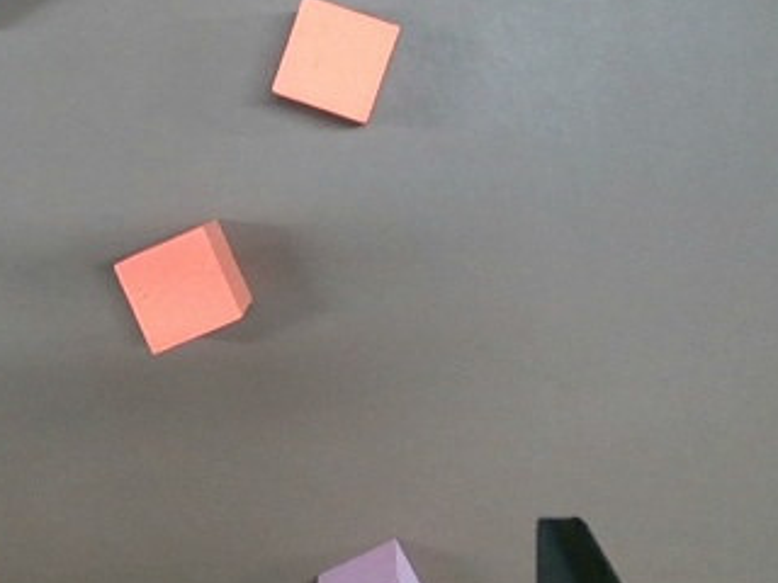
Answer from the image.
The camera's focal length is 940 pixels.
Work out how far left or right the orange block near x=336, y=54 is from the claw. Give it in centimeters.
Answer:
right: 2.2 centimeters
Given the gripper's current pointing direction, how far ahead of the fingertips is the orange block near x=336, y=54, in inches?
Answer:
about 15.5 inches
